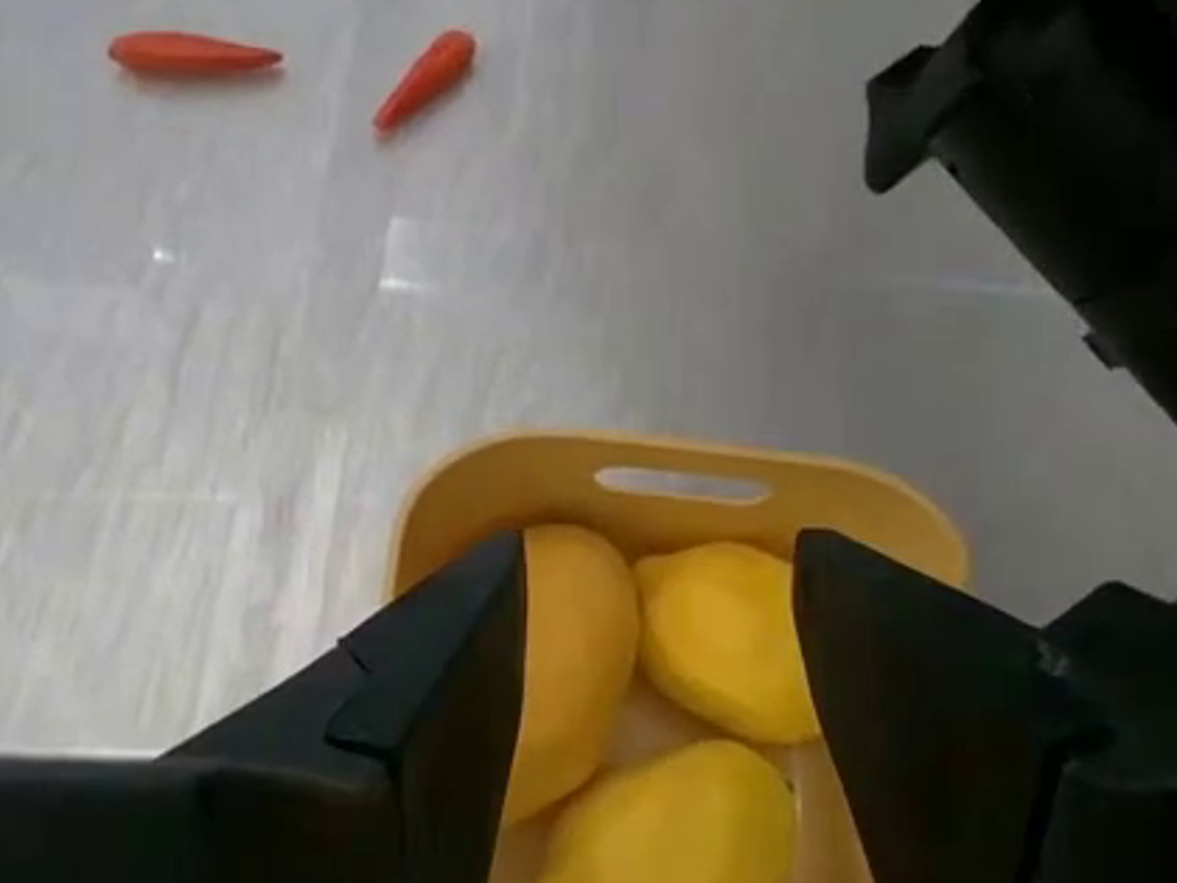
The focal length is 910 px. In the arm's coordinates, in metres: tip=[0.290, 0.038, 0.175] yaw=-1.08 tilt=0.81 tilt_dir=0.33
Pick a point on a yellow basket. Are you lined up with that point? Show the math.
Yellow basket: pixel (517, 483)
Spot straight below the gripper: (542, 732)
Offset right in the picture ≈ -0.010 m
Offset up in the picture ≈ 0.062 m
Picture right, in the arm's axes = (cos(yaw), sin(yaw)) = (cos(-1.08), sin(-1.08)) = (0.471, -0.882)
Picture up, in the arm's axes = (-sin(yaw), cos(yaw)) = (0.882, 0.471)
Move = offset right × picture right + offset up × picture up = -0.010 × (0.471, -0.882) + 0.062 × (0.882, 0.471) = (0.050, 0.038) m
New position = tip + move = (0.290, 0.038) + (0.050, 0.038) = (0.340, 0.076) m
Length of the move = √(0.050² + 0.038²) = 0.063 m
Lined up (within 0.02 m)? 0.063 ≥ 0.02, so no
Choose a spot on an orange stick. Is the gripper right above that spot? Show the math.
Orange stick: pixel (444, 65)
Spot straight below the gripper: (542, 732)
Offset right in the picture ≈ -0.041 m
Offset up in the picture ≈ 0.246 m
Picture right, in the arm's axes = (cos(yaw), sin(yaw)) = (cos(-1.08), sin(-1.08)) = (0.471, -0.882)
Picture up, in the arm's axes = (-sin(yaw), cos(yaw)) = (0.882, 0.471)
Move = offset right × picture right + offset up × picture up = -0.041 × (0.471, -0.882) + 0.246 × (0.882, 0.471) = (0.198, 0.152) m
New position = tip + move = (0.290, 0.038) + (0.198, 0.152) = (0.488, 0.190) m
Length of the move = √(0.198² + 0.152²) = 0.250 m
Lined up (within 0.02 m)? 0.250 ≥ 0.02, so no
